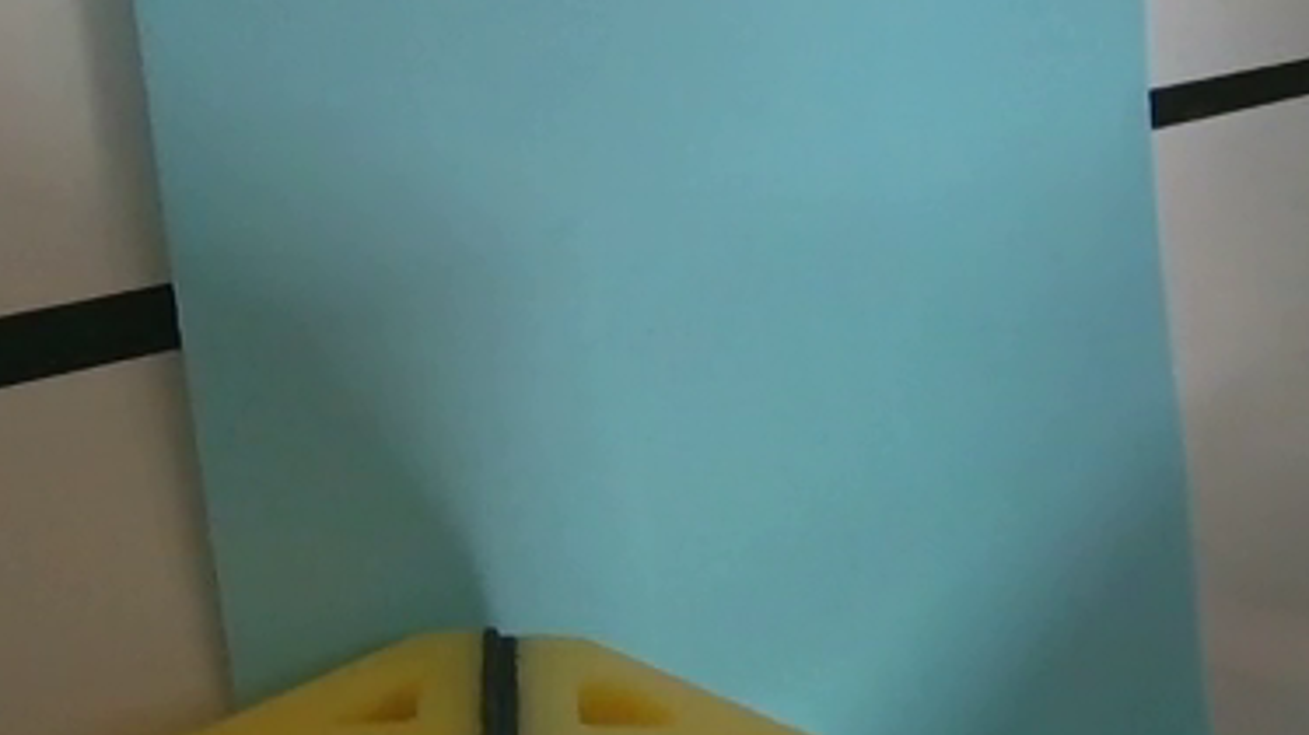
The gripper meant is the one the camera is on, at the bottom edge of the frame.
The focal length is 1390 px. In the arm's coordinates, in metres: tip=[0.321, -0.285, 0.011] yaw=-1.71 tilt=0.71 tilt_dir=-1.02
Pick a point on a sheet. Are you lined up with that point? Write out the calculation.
Sheet: at (666, 264)
Going straight down, the gripper lands at: (478, 691)
Error right in the image ≈ 0.016 m
Error up in the image ≈ 0.030 m
Image right, in the arm's axes = (cos(yaw), sin(yaw)) = (cos(-1.71), sin(-1.71)) = (-0.139, -0.990)
Image up, in the arm's axes = (-sin(yaw), cos(yaw)) = (0.990, -0.139)
Move = error right × image right + error up × image up = 0.016 × (-0.139, -0.990) + 0.030 × (0.990, -0.139) = (0.027, -0.020) m
Target = tip + move = (0.321, -0.285) + (0.027, -0.020) = (0.348, -0.305) m
Distance to move = √(0.027² + (-0.020)²) = 0.034 m
Lined up (within 0.02 m)? 0.034 ≥ 0.02, so no
